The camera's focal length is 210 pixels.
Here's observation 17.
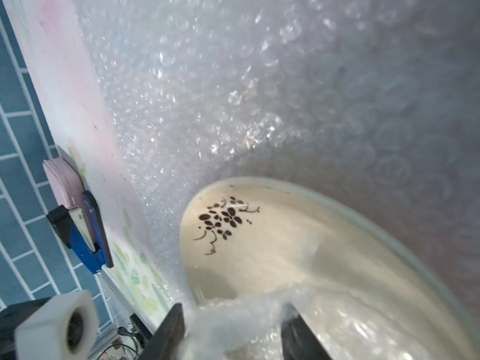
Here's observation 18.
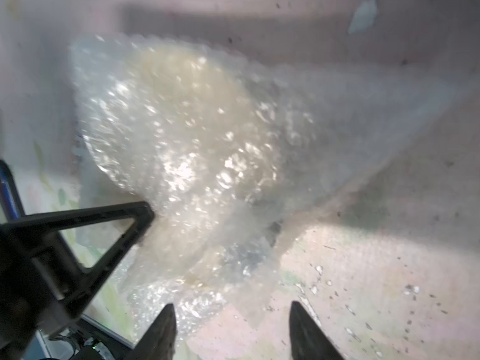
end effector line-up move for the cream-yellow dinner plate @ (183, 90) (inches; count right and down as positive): [-0.9, -3.1]
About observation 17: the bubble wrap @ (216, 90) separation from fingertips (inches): 3.8
